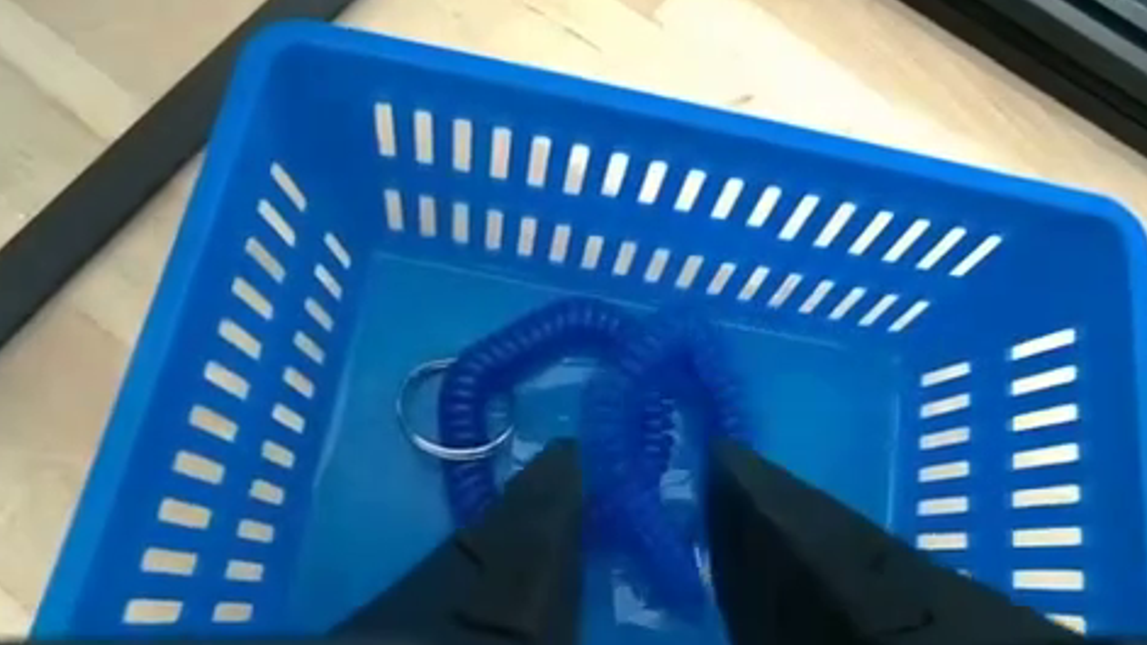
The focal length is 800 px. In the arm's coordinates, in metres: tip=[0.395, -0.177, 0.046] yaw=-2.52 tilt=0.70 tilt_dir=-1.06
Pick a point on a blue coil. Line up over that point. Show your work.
Blue coil: pixel (619, 432)
Where the gripper would land: (609, 516)
Gap right in the image ≈ 0.002 m
Gap up in the image ≈ 0.017 m
Image right, in the arm's axes = (cos(yaw), sin(yaw)) = (cos(-2.52), sin(-2.52)) = (-0.813, -0.582)
Image up, in the arm's axes = (-sin(yaw), cos(yaw)) = (0.582, -0.813)
Move = gap right · image right + gap up · image up = 0.002 · (-0.813, -0.582) + 0.017 · (0.582, -0.813) = (0.008, -0.015) m
Target = tip + move = (0.395, -0.177) + (0.008, -0.015) = (0.403, -0.192) m
Distance to move = √(0.008² + (-0.015)²) = 0.017 m
Lined up before the move (within 0.02 m)? 0.017 < 0.02, so yes
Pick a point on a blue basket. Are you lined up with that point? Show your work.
Blue basket: pixel (291, 271)
Where the gripper would land: (609, 516)
Gap right in the image ≈ -0.059 m
Gap up in the image ≈ 0.038 m
Image right, in the arm's axes = (cos(yaw), sin(yaw)) = (cos(-2.52), sin(-2.52)) = (-0.813, -0.582)
Image up, in the arm's axes = (-sin(yaw), cos(yaw)) = (0.582, -0.813)
Move = gap right · image right + gap up · image up = -0.059 · (-0.813, -0.582) + 0.038 · (0.582, -0.813) = (0.070, 0.003) m
Target = tip + move = (0.395, -0.177) + (0.070, 0.003) = (0.465, -0.174) m
Distance to move = √(0.070² + 0.003²) = 0.070 m
Lined up (within 0.02 m)? 0.070 ≥ 0.02, so no
